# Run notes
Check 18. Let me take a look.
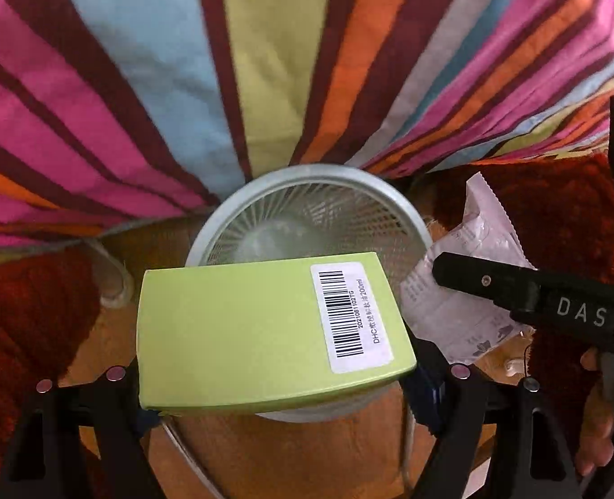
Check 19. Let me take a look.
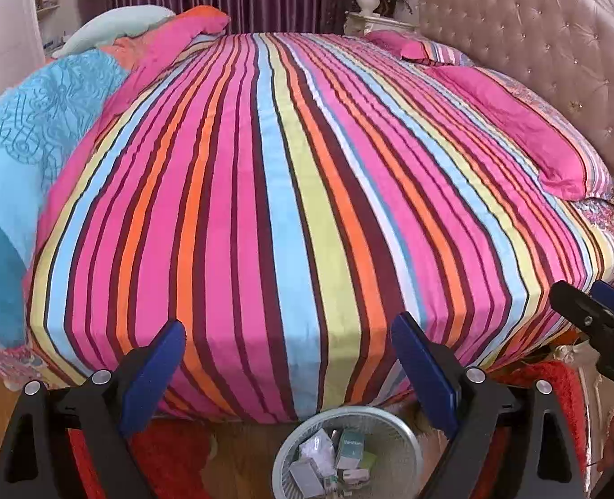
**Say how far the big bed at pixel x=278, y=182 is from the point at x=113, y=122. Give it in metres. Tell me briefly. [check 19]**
Roughly 0.444 meters.

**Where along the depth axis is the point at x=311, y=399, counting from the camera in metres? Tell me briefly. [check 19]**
Close to 0.324 meters.

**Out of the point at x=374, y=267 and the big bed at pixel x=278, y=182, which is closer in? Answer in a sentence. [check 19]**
The point at x=374, y=267 is closest.

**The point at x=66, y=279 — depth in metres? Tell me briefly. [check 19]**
Looks like 0.228 meters.

